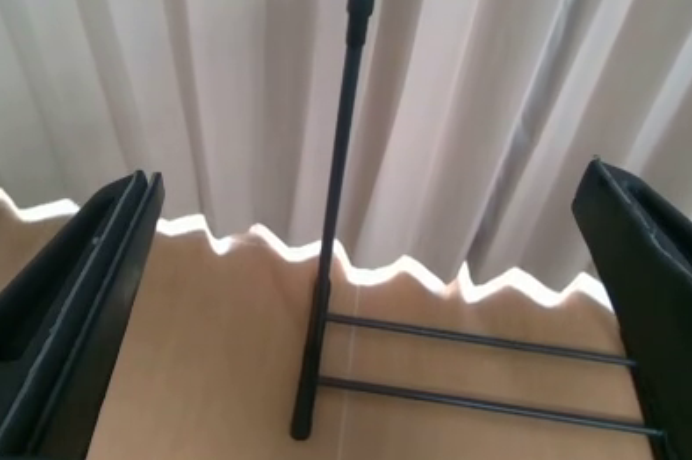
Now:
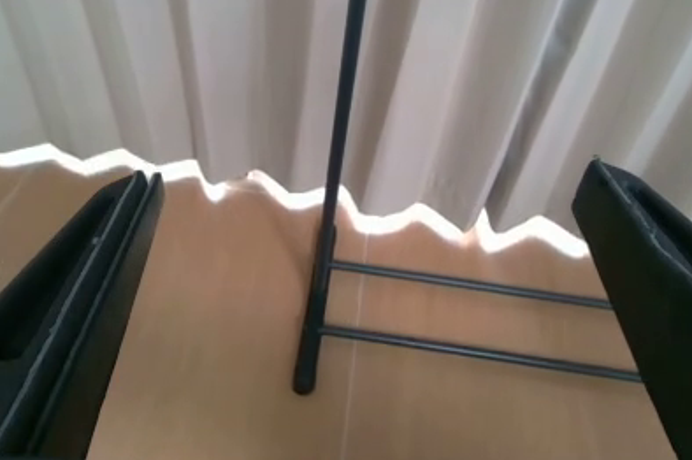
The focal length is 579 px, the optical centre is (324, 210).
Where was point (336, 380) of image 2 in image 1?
[329, 427]
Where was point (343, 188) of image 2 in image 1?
[337, 241]
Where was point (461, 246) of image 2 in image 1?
[443, 298]
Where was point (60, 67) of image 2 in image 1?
[80, 139]
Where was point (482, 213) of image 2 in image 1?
[463, 265]
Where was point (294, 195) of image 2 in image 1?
[292, 249]
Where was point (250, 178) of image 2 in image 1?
[252, 231]
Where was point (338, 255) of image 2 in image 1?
[332, 308]
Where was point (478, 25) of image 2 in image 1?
[456, 113]
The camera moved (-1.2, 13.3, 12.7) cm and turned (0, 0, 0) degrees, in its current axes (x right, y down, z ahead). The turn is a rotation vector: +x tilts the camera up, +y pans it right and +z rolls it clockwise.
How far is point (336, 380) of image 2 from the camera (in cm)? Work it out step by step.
Same point in image 1: (329, 427)
Lens distortion: small
With the camera's turn undone = (329, 427) rotated by (0, 0, 0) degrees = (329, 427)
Parallax in y = 427 − 380 = 47 px
Pixels from centre = 427 − 210 = 217 px
Depth = (focal length × move down − pixels from centre × move ahead) / parallax = (579 × 13.3 − 217 × 12.7) / 47 = (7700.7 − 2755.9) / 47 = 4944.8 / 47 = 105.2 cm
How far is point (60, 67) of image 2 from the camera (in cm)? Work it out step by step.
Same point in image 1: (80, 139)
Lens distortion: small
With the camera's turn undone = (80, 139) rotated by (0, 0, 0) degrees = (80, 139)
Parallax in y = 139 − 67 = 72 px
Pixels from centre = 139 − 210 = -71 px
Depth = (focal length × move down − pixels from centre × move ahead) / parallax = (579 × 13.3 − (-71) × 12.7) / 72 = (7700.7 − (-901.7)) / 72 = 8602.4 / 72 = 119.5 cm
